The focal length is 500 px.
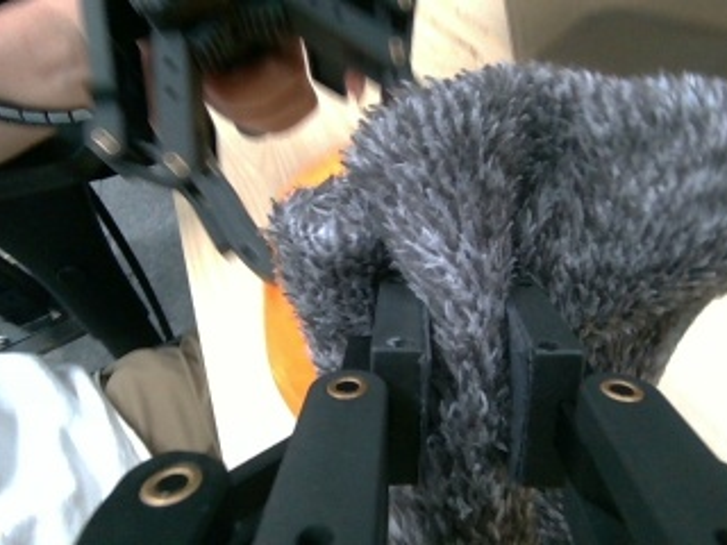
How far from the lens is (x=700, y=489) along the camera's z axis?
4.7cm

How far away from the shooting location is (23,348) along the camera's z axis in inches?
54.32

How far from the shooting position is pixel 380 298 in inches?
3.28

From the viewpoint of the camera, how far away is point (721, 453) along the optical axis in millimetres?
181

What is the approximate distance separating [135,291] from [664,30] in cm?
53.5

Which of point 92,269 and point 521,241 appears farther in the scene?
point 92,269

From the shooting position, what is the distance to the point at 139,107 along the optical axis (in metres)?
0.164

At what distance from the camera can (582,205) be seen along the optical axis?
83 millimetres

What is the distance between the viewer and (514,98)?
0.078m

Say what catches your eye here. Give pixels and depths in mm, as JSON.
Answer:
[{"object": "grey fuzzy cover", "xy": [562, 216], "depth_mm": 85}]

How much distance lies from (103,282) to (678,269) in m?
0.522

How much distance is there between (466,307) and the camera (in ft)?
0.256

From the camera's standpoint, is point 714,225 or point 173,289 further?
point 173,289

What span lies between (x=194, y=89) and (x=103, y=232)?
1.214 ft

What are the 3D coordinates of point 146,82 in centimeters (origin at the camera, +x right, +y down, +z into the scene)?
(-7.1, -6.3, 16.9)

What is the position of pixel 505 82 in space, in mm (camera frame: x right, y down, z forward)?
(23, -31, 78)

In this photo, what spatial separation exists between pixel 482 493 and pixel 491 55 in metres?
0.383

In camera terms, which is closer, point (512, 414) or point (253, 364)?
point (512, 414)
